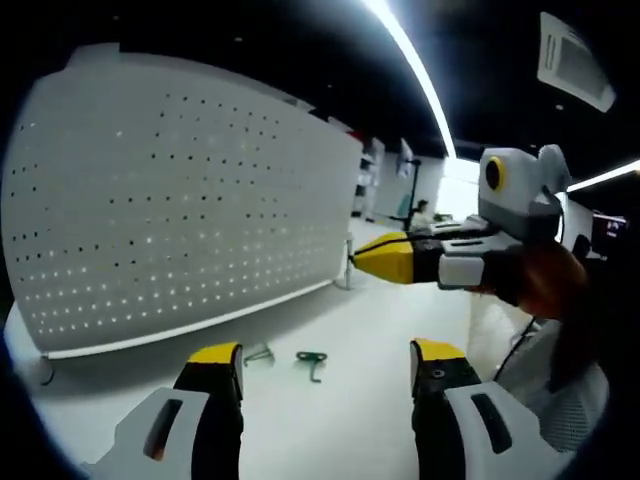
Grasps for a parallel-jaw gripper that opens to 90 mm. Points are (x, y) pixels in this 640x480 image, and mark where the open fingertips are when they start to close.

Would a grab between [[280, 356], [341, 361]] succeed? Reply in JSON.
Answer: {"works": true}

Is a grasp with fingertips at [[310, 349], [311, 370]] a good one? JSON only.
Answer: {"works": true}

